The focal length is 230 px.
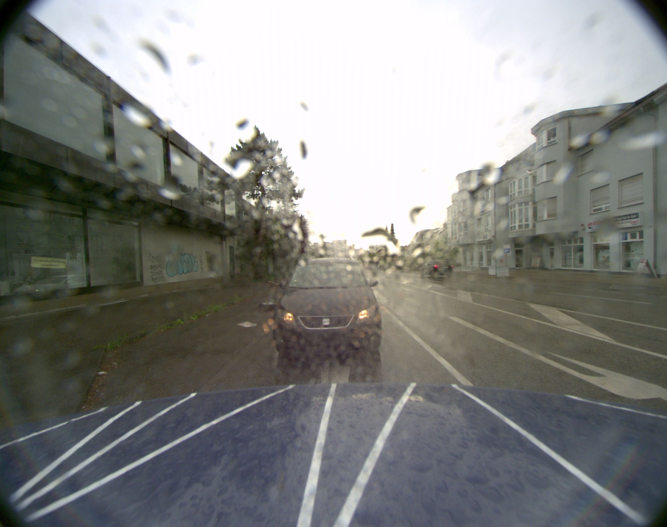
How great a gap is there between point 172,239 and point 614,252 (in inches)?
1037

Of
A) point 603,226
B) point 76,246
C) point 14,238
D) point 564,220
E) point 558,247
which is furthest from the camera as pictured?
point 558,247

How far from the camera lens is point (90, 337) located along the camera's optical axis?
203 inches

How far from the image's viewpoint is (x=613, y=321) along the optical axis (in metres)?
5.77

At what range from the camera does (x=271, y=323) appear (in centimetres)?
363

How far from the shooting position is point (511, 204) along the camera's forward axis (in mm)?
22126

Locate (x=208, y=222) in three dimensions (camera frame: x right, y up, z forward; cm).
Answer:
(-702, 245, 1304)

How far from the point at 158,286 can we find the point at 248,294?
13.1 ft

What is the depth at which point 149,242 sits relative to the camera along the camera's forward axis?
34.3 feet

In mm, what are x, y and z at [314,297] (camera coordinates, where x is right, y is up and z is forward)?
(-381, -575, 4334)

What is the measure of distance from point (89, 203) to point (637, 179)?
25969 mm

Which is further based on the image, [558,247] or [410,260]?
[410,260]

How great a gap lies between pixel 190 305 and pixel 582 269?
2558cm

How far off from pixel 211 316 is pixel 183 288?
21.8 ft

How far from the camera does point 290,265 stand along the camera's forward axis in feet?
94.9

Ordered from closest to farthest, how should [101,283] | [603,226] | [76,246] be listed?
[76,246]
[101,283]
[603,226]

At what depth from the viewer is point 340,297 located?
431cm

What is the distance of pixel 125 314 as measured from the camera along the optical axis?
7.15 m

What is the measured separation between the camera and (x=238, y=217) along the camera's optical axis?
17112 mm

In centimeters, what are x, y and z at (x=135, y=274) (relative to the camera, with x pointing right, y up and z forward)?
(-968, -40, 1139)

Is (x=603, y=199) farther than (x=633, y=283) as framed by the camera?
Yes

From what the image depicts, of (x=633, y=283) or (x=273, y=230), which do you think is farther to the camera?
(x=273, y=230)

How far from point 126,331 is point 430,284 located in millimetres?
15256
